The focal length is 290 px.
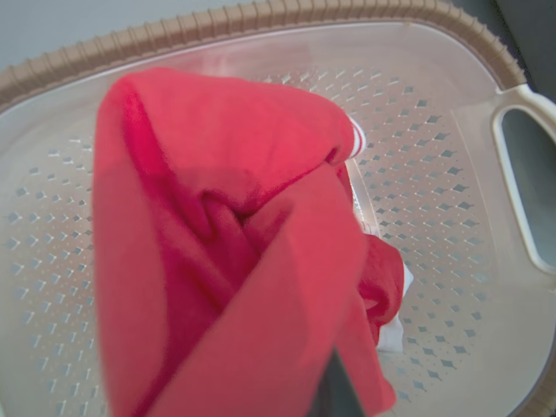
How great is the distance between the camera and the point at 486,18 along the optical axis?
0.35 meters

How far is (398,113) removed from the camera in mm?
215

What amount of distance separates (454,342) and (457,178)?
0.12 metres

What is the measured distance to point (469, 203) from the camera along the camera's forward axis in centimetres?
21.1

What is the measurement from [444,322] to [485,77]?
178mm

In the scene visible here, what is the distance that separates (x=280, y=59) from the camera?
0.14m

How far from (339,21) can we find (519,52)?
33.6 cm

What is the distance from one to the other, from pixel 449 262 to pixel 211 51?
0.753 ft

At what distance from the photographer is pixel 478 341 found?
21.1 cm

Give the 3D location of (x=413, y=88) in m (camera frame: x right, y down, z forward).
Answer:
(0.087, -0.078, 0.191)

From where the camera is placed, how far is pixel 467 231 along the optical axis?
21.9 centimetres

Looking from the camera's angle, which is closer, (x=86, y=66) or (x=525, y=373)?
(x=86, y=66)

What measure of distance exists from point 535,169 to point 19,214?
530 millimetres

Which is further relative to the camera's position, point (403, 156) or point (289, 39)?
point (403, 156)

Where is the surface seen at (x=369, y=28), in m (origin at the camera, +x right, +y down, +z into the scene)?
(0.045, -0.089, 0.141)

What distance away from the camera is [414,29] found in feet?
0.48

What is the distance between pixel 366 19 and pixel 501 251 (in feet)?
0.56

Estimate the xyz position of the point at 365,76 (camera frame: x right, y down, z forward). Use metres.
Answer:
(0.055, -0.084, 0.184)

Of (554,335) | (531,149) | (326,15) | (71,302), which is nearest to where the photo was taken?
(326,15)

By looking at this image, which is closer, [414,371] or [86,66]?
[86,66]

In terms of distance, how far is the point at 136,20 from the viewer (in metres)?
0.25

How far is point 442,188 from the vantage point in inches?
8.87

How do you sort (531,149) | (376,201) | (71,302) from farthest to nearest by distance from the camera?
(531,149) → (376,201) → (71,302)
